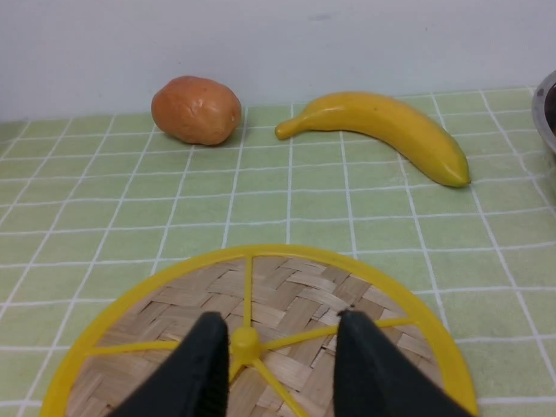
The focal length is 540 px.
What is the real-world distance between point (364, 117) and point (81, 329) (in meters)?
0.262

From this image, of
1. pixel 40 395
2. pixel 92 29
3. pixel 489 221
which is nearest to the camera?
pixel 40 395

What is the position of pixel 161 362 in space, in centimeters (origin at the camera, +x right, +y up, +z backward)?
(-5.9, -7.7, -27.1)

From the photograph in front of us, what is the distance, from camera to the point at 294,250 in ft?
1.106

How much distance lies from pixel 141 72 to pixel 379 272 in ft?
0.941

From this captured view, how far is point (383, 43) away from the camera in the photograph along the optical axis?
18.37 inches

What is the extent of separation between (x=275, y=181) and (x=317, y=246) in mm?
81

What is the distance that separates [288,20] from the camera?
1.482ft

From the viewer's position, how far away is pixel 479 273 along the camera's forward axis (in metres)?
0.321

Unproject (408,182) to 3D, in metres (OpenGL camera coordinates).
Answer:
(0.095, 0.019, -0.397)

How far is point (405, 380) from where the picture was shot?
8.6cm

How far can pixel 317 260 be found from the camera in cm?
32.9

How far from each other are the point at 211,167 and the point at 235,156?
0.074ft

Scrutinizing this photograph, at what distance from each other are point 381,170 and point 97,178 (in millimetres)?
222

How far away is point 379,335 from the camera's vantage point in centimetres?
10.2

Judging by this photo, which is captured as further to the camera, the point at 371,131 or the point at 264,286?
the point at 371,131

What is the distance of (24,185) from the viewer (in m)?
0.433

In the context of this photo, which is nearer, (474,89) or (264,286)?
(264,286)

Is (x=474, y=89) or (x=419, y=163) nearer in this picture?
(x=419, y=163)

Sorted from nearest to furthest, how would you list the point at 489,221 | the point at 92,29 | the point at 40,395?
1. the point at 40,395
2. the point at 489,221
3. the point at 92,29

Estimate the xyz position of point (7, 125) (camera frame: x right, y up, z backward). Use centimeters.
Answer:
(-25.5, 7.9, -51.3)

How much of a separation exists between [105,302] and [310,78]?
27.1 cm

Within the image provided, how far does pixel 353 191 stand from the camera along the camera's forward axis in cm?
39.3
